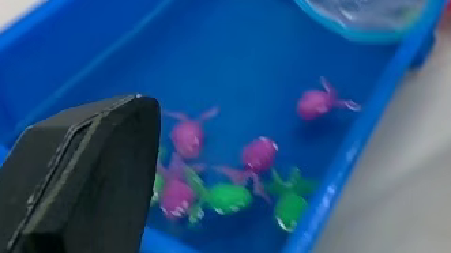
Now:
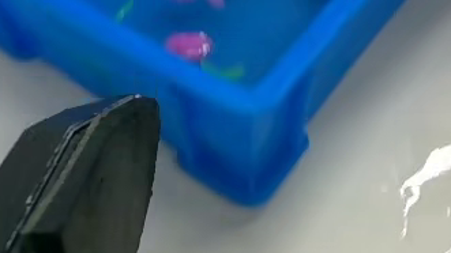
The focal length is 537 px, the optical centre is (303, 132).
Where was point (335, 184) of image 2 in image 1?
out of view
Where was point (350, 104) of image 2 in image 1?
[331, 241]
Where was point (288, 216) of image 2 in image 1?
out of view
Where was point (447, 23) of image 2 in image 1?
[406, 154]
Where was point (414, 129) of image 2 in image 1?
out of view
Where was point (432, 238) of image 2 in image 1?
out of view
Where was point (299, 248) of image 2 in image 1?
out of view
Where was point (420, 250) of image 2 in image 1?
out of view
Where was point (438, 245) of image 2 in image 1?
out of view
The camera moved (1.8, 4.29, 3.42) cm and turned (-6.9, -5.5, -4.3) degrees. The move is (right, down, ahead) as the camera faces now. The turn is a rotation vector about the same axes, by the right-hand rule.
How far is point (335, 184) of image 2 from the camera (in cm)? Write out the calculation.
Same point in image 1: out of view, so can't triangulate
Depth ~ 25.4 cm
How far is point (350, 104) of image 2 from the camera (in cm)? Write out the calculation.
Same point in image 1: (331, 241)
Lens distortion: small
With the camera's turn undone = (331, 241) rotated by (6.9, 5.5, 4.3) degrees = (376, 179)
Disparity in y = 179 - 104 = 75 px
Pixels from centre = 179 - 132 = 47 px
Depth = (focal length * move down - pixels from centre * move ahead) / disparity = (537 * 4.29 - 47 * 3.42) / 75 = (2303.73 - 160.74) / 75 = 2142.99 / 75 = 28.6 cm
